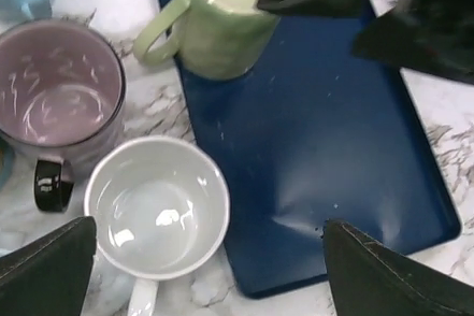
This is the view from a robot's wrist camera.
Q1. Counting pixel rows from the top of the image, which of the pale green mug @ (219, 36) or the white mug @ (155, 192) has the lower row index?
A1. The pale green mug

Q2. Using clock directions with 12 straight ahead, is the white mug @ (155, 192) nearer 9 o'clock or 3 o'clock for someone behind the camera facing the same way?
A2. 9 o'clock

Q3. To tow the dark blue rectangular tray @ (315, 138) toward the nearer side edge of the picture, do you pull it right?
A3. Yes

